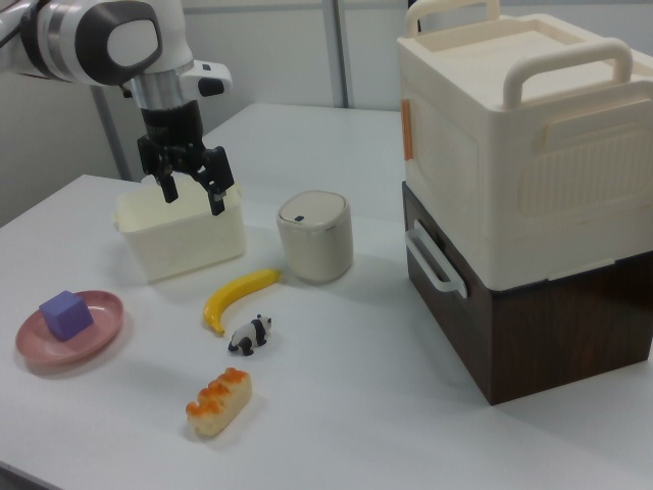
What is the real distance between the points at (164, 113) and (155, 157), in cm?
12.0
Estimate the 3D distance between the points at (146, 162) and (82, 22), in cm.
27.6
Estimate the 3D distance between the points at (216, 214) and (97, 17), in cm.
31.7
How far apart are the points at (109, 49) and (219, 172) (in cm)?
22.4
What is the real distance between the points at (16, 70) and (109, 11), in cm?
14.6
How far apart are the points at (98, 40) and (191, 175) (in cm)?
23.9
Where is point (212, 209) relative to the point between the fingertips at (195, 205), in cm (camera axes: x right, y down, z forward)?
3.2, 0.8, -3.6
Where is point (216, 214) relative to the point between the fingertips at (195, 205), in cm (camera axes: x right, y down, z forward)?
3.7, 1.5, -2.9
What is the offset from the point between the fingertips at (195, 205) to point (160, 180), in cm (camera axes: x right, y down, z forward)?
-4.9, -3.7, -1.0
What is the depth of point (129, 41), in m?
0.684
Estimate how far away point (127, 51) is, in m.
0.686
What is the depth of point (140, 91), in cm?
77.9
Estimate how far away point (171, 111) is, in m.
0.818
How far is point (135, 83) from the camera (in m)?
0.776
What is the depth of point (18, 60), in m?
0.713
